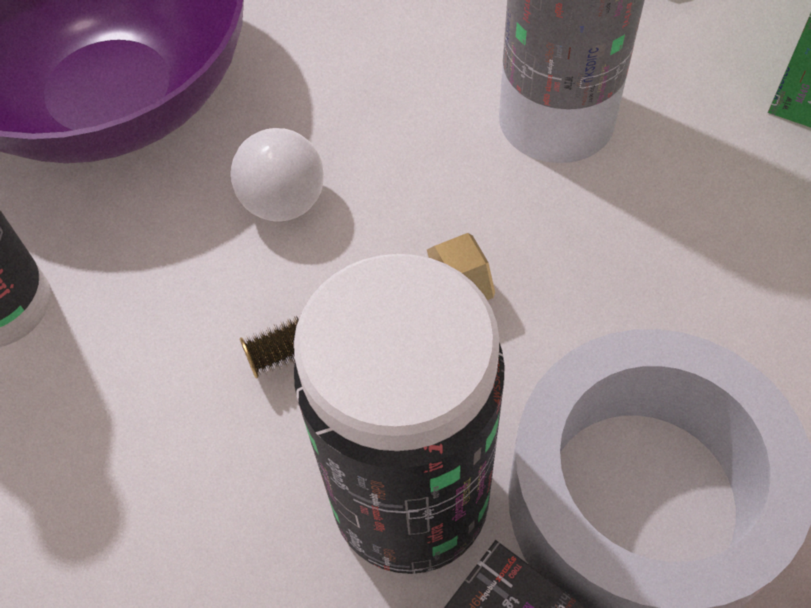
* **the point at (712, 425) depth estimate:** 0.392 meters
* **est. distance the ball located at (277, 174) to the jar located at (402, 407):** 0.202 meters
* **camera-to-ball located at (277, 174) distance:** 0.438 meters
